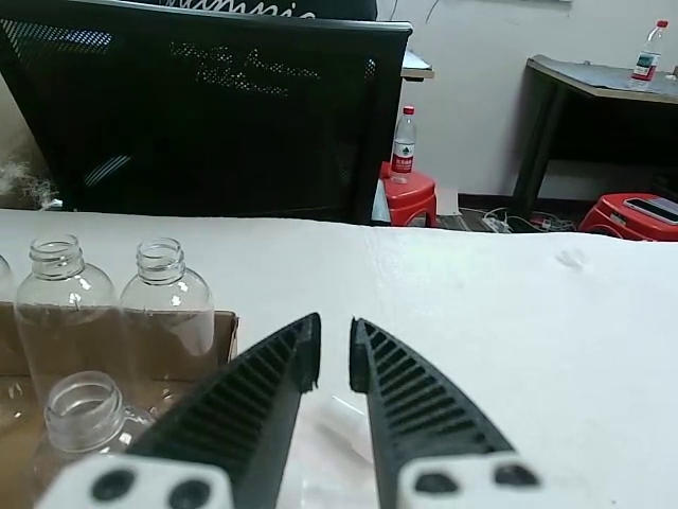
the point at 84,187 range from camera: 65.2 centimetres
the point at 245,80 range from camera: 56.4 centimetres
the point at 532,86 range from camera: 215.4 centimetres
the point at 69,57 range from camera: 53.0 centimetres
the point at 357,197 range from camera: 72.9 centimetres
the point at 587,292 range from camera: 43.5 centimetres
